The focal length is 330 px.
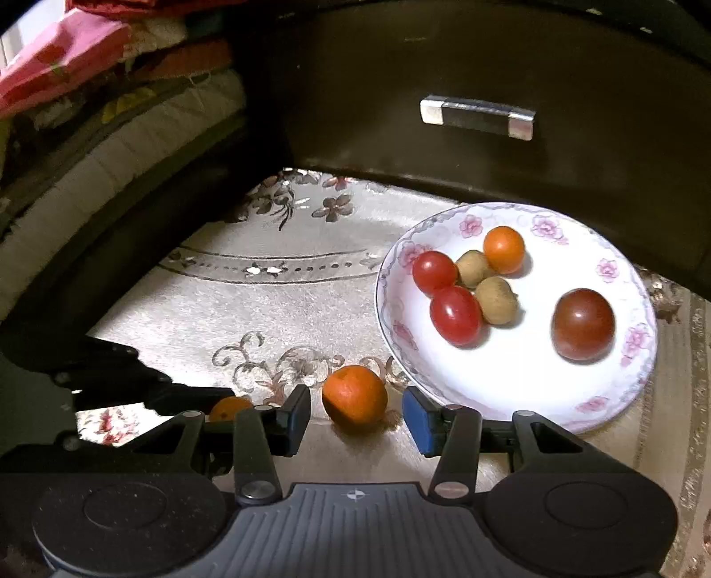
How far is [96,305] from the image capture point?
254 millimetres

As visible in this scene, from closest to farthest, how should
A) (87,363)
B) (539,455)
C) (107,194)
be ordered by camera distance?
(539,455)
(87,363)
(107,194)

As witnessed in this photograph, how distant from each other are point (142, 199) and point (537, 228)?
0.37m

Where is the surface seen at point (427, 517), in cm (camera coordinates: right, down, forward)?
(1.2, 3.6, 4.9)

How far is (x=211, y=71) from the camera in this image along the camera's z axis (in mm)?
271

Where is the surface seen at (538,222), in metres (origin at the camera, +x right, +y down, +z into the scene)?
(0.137, -0.069, 0.217)

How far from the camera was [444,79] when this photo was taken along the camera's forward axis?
0.20 metres

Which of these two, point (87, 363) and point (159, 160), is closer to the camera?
point (87, 363)

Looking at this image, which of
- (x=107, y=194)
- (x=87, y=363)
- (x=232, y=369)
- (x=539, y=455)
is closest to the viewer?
(x=539, y=455)

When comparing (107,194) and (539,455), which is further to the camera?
(107,194)

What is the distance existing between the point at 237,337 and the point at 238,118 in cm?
29.1

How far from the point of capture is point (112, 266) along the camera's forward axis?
26.2 centimetres

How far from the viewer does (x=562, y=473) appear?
5.4 centimetres

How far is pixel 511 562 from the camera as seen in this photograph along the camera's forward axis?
3.5 cm

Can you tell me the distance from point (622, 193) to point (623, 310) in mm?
98

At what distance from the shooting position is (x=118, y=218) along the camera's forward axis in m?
0.26

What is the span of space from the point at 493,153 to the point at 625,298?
15.2 centimetres

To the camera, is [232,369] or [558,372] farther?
[232,369]

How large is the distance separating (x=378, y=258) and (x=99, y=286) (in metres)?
0.28

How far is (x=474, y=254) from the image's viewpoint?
0.20 metres

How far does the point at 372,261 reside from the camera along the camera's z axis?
0.26 m

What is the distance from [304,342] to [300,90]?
25.7 cm

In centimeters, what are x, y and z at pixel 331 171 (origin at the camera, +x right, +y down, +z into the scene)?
(-2.9, -15.9, 34.6)
